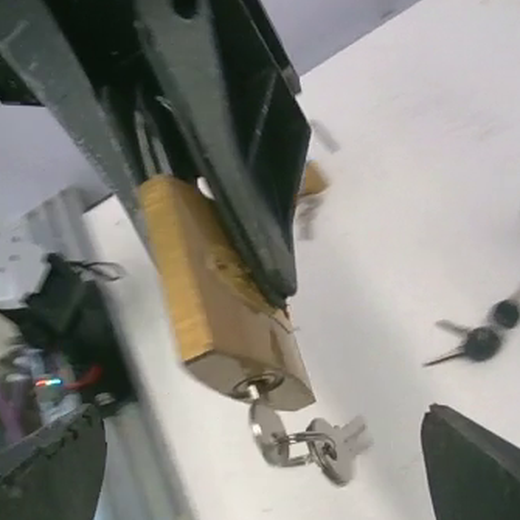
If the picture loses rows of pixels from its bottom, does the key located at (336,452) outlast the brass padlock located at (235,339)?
no
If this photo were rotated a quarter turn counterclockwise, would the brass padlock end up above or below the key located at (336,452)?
below
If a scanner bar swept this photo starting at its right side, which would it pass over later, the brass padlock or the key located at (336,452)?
the brass padlock
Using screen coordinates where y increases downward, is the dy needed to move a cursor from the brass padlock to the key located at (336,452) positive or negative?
positive
